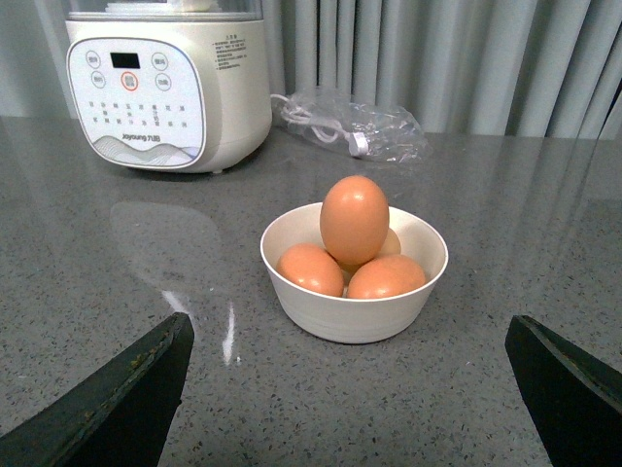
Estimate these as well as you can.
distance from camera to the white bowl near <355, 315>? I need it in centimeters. 21.4 cm
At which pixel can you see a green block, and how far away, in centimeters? not in the image
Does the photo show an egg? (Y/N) Y
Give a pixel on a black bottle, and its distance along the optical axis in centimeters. no black bottle visible
